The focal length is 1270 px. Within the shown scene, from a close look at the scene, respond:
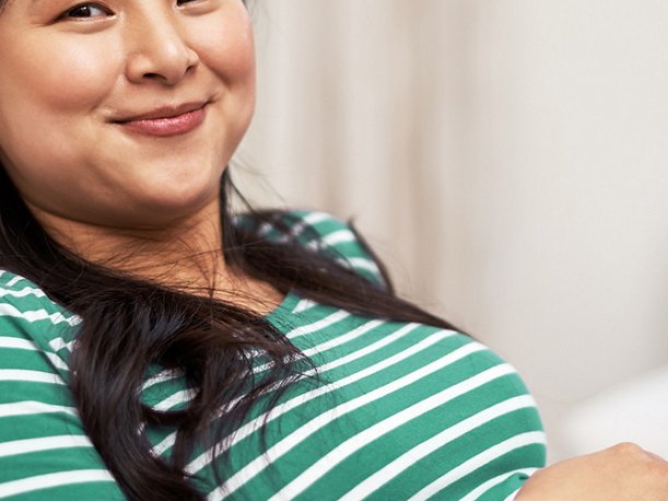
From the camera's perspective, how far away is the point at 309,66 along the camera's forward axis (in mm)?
2846

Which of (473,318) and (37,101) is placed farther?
(473,318)

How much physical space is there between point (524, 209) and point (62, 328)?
227cm

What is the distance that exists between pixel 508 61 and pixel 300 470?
89.1 inches

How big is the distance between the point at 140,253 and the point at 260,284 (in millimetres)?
116

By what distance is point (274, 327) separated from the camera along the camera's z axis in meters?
0.94

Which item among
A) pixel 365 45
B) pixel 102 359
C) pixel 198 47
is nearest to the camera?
pixel 102 359

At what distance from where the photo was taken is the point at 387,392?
2.90ft

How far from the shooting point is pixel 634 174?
2.94 m

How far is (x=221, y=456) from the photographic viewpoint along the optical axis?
2.60 ft

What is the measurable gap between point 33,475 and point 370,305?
0.41 meters

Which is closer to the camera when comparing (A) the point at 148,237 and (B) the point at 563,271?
(A) the point at 148,237

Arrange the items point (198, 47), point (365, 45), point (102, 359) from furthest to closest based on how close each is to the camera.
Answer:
point (365, 45)
point (198, 47)
point (102, 359)

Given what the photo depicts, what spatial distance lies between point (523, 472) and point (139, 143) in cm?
37

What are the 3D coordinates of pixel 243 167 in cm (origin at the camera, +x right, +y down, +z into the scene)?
(-9, -8, 130)

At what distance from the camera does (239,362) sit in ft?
2.79

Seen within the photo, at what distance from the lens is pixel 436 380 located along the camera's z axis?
3.00 ft

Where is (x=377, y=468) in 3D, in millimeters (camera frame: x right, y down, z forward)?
(29, 142, 830)

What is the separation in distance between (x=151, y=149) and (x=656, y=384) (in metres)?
1.53

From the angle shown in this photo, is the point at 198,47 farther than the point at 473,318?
No

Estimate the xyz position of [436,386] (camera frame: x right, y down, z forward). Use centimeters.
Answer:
(7, 10, 91)

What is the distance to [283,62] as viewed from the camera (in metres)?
2.88

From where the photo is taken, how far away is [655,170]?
2923 mm
